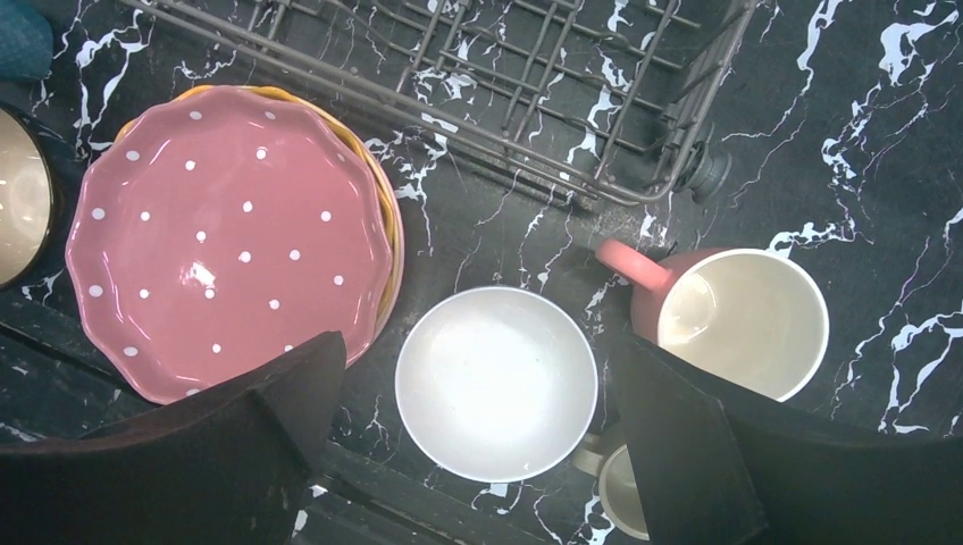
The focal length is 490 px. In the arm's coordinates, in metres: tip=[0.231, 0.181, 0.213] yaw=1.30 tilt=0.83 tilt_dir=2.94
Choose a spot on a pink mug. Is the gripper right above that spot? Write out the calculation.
Pink mug: at (727, 301)
Spot straight below the gripper: (493, 299)
Offset right in the image ≈ 0.151 m
Offset up in the image ≈ -0.006 m
Image right, in the arm's axes = (cos(yaw), sin(yaw)) = (cos(1.30), sin(1.30)) = (0.267, 0.964)
Image up, in the arm's axes = (-sin(yaw), cos(yaw)) = (-0.964, 0.267)
Move = offset right × image right + offset up × image up = 0.151 × (0.267, 0.964) + (-0.006) × (-0.964, 0.267) = (0.046, 0.144) m
Target = tip + move = (0.231, 0.181) + (0.046, 0.144) = (0.277, 0.325) m
Distance to move = √(0.046² + 0.144²) = 0.151 m
Lined up (within 0.02 m)? 0.151 ≥ 0.02, so no
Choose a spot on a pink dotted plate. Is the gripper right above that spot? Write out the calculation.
Pink dotted plate: at (228, 250)
Spot straight below the gripper: (493, 299)
Offset right in the image ≈ -0.164 m
Offset up in the image ≈ 0.029 m
Image right, in the arm's axes = (cos(yaw), sin(yaw)) = (cos(1.30), sin(1.30)) = (0.267, 0.964)
Image up, in the arm's axes = (-sin(yaw), cos(yaw)) = (-0.964, 0.267)
Move = offset right × image right + offset up × image up = -0.164 × (0.267, 0.964) + 0.029 × (-0.964, 0.267) = (-0.072, -0.150) m
Target = tip + move = (0.231, 0.181) + (-0.072, -0.150) = (0.159, 0.031) m
Distance to move = √((-0.072)² + (-0.150)²) = 0.166 m
Lined up (within 0.02 m)? 0.166 ≥ 0.02, so no
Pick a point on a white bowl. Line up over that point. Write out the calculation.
White bowl: at (496, 375)
Spot straight below the gripper: (493, 299)
Offset right in the image ≈ 0.001 m
Offset up in the image ≈ -0.044 m
Image right, in the arm's axes = (cos(yaw), sin(yaw)) = (cos(1.30), sin(1.30)) = (0.267, 0.964)
Image up, in the arm's axes = (-sin(yaw), cos(yaw)) = (-0.964, 0.267)
Move = offset right × image right + offset up × image up = 0.001 × (0.267, 0.964) + (-0.044) × (-0.964, 0.267) = (0.043, -0.011) m
Target = tip + move = (0.231, 0.181) + (0.043, -0.011) = (0.274, 0.170) m
Distance to move = √(0.043² + (-0.011)²) = 0.044 m
Lined up to begin with (within 0.02 m)? 0.044 ≥ 0.02, so no
